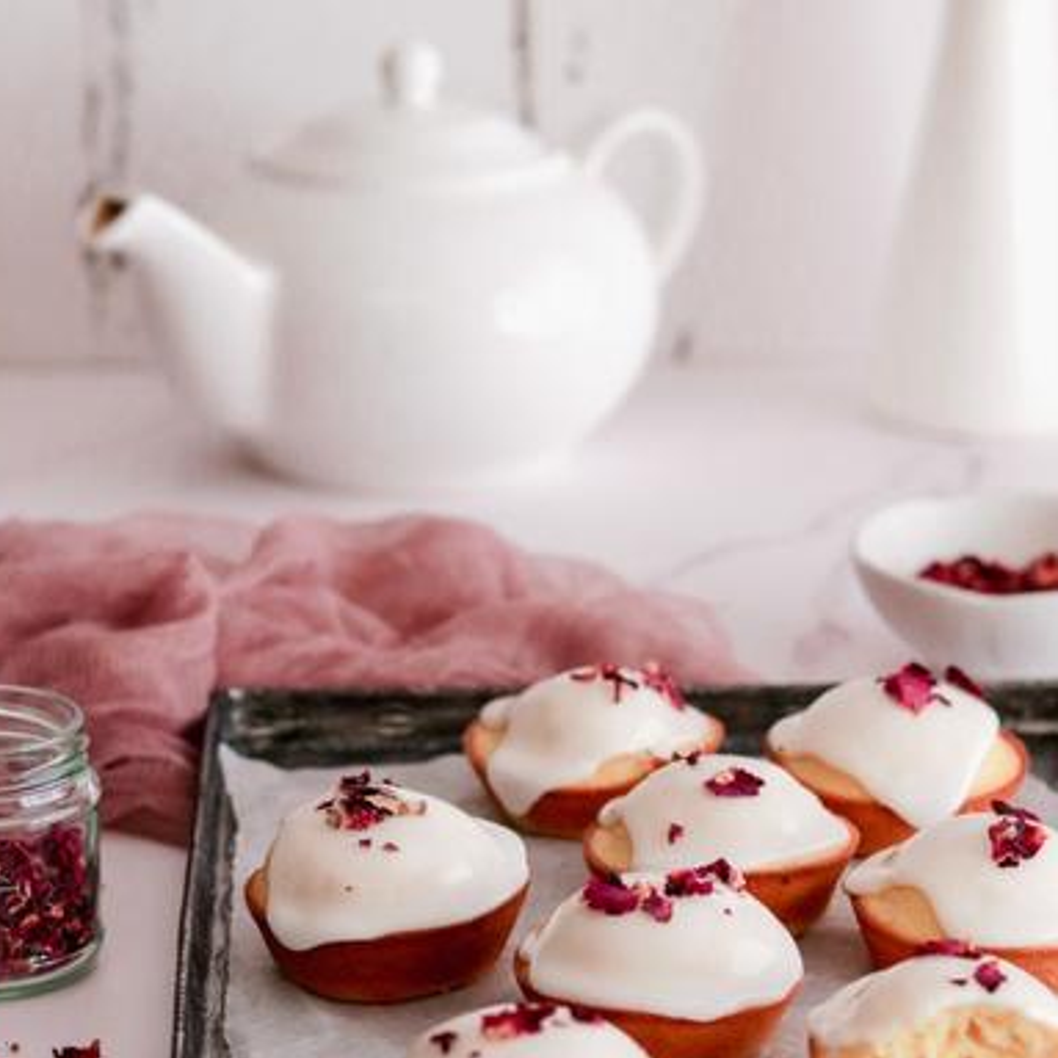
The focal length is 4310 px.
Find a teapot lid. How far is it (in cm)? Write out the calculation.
Pixel: (410, 136)
Edges: (255, 161), (559, 156)
Apparent size = √((559 - 255)² + (161 - 156)²) = 304 px
Actual size ≈ 10.9 cm
Depth = focal length · actual size / apparent size = 4310 · 10.9 / 304 = 154.5 cm
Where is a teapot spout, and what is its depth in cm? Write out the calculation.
Pixel: (194, 305)
Edges: (111, 194), (263, 421)
Apparent size = √((263 - 111)² + (421 - 194)²) = 273 px
Actual size ≈ 9.7 cm
Depth = focal length · actual size / apparent size = 4310 · 9.7 / 273 = 153.1 cm
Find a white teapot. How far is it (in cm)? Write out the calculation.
Pixel: (410, 288)
Edges: (150, 316), (680, 255)
Apparent size = √((680 - 150)² + (316 - 255)²) = 533 px
Actual size ≈ 19.1 cm
Depth = focal length · actual size / apparent size = 4310 · 19.1 / 533 = 154.4 cm
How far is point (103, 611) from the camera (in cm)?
137.3
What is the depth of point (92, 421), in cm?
169.0
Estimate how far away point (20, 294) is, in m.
1.736
